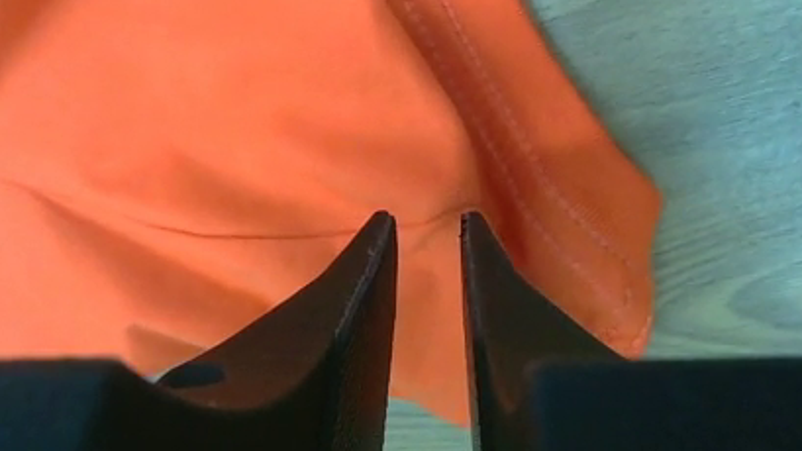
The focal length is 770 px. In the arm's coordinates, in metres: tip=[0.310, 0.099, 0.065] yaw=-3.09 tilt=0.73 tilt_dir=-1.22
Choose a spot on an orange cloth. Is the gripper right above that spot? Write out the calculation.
Orange cloth: pixel (173, 8)
Spot straight below the gripper: (465, 188)
Offset right in the picture ≈ -0.080 m
Offset up in the picture ≈ 0.041 m
Picture right, in the arm's axes = (cos(yaw), sin(yaw)) = (cos(-3.09), sin(-3.09)) = (-0.999, -0.052)
Picture up, in the arm's axes = (-sin(yaw), cos(yaw)) = (0.052, -0.999)
Move = offset right · picture right + offset up · picture up = -0.080 · (-0.999, -0.052) + 0.041 · (0.052, -0.999) = (0.082, -0.037) m
Goal = tip + move = (0.310, 0.099) + (0.082, -0.037) = (0.392, 0.062) m
Length of the move = √(0.082² + (-0.037)²) = 0.090 m
Lined up (within 0.02 m)? 0.090 ≥ 0.02, so no
